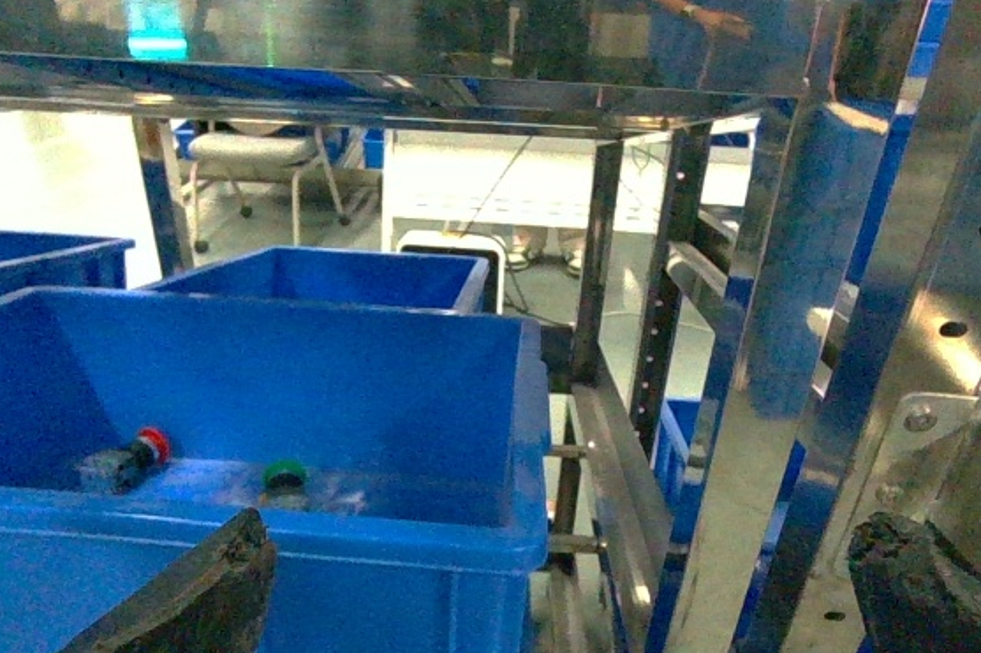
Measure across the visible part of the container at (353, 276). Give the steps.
True size: about 35.3 cm
Opposite edges: (206, 267), (484, 285)
Size in pixels = sqrt((484 - 206)^2 + (285 - 267)^2) = 279 px
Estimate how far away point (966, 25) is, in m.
0.296
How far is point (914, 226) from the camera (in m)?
0.330
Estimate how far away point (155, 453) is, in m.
0.672
